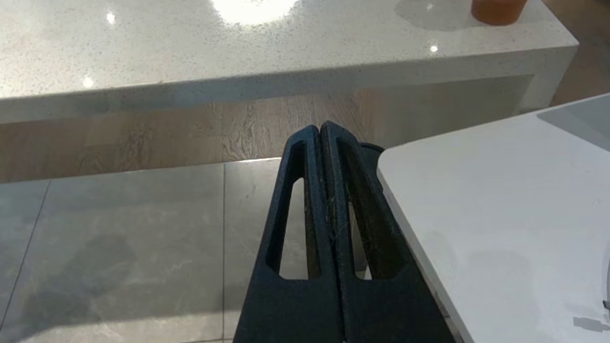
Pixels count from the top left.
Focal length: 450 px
camera-to-spot at (91, 218) distance	1.35 metres
camera depth of the spot at (433, 131)	0.90 metres
viewer distance to the spot at (41, 205)	1.38 metres
the spot at (597, 7) to the spot at (23, 306) straight line	2.60 metres
Euclidean distance the spot at (433, 131) to the spot at (91, 218)	1.06 metres
the spot at (189, 154) vs the spot at (310, 72) closest	the spot at (310, 72)
